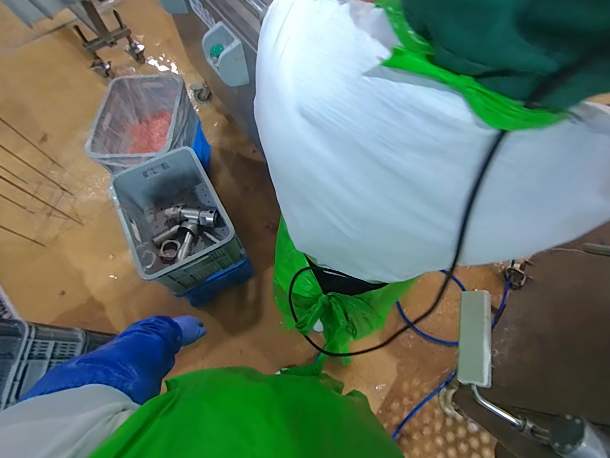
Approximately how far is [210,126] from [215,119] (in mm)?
60

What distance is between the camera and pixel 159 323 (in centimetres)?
57.1

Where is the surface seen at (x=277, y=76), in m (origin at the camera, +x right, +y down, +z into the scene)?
(-0.026, -0.144, 0.276)

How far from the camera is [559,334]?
88.2 cm

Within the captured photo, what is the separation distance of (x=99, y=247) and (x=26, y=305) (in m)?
0.404

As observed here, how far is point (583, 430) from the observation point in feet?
1.679

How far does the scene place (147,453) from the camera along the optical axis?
19.1cm

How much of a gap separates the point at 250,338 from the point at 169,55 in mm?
2306

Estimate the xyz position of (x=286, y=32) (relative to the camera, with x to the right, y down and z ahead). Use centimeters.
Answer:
(-1.7, -18.1, 26.9)

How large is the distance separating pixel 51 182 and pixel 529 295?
2.499 m

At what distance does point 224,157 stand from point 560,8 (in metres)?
1.899

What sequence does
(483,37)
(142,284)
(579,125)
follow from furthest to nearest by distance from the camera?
(142,284) > (579,125) > (483,37)

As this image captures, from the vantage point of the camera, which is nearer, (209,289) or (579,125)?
(579,125)

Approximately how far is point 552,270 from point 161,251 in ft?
5.069

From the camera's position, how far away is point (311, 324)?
53.3 centimetres

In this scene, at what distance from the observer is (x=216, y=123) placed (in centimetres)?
194.0

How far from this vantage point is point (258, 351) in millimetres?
1366

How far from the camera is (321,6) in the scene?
254 millimetres

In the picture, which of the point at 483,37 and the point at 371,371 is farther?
the point at 371,371

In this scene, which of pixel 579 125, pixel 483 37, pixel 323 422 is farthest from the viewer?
pixel 323 422

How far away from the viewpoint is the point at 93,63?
1900 millimetres

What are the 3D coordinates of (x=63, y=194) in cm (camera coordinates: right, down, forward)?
(-136.4, -19.3, 164.5)

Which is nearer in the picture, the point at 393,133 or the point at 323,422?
the point at 393,133
